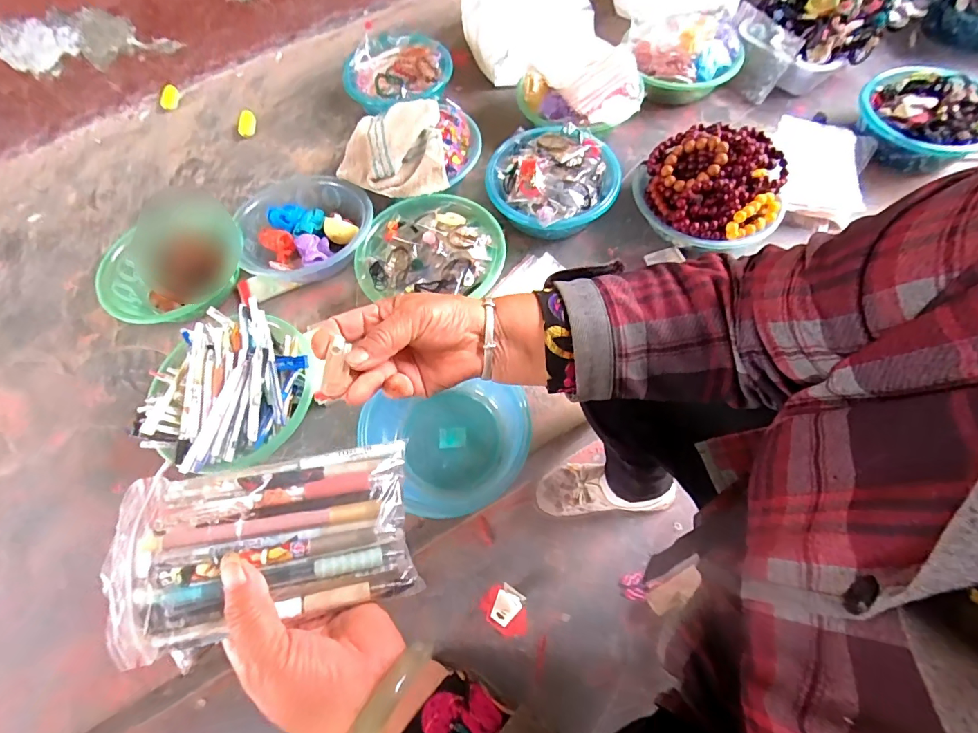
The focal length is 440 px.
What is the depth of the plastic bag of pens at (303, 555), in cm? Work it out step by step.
Edge pixels: (100, 580), (404, 537)
Actual span ≈ 18.5 cm
Span in the image = √((404 - 100)² + (580 - 537)²) = 307 px
Depth = focal length × actual span / span in the image = 440 × 18.5 / 307 = 26.5 cm
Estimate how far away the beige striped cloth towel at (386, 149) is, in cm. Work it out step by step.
Edge pixels: (336, 172), (446, 172)
Actual span ≈ 19.8 cm
Span in the image = 446 - 336 = 110 px
Depth = focal length × actual span / span in the image = 440 × 19.8 / 110 = 79.2 cm
